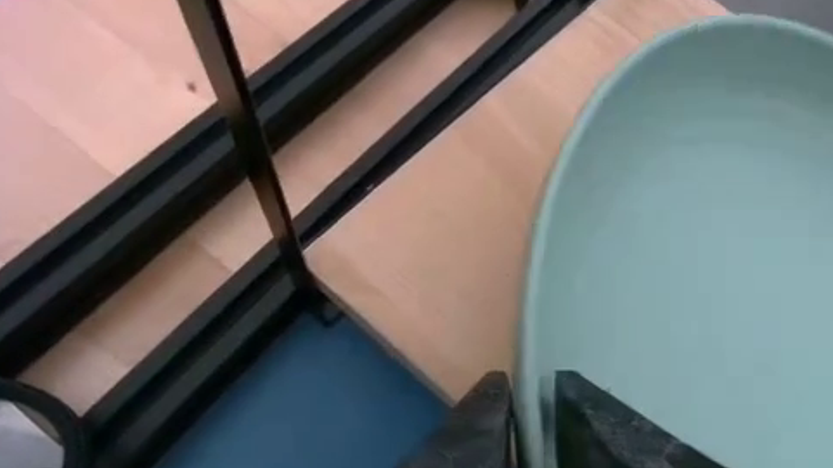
<question>Tell me the along-axis distance from the gripper's tips to the pale green plate located at <778, 283>. Use centimetres. No need to be exact.</question>
<answer>7 cm</answer>
<question>Tell me if the tool tip is pointed at the pale green plate located at <778, 283> with no more than 4 cm of miss.</question>
<answer>No</answer>
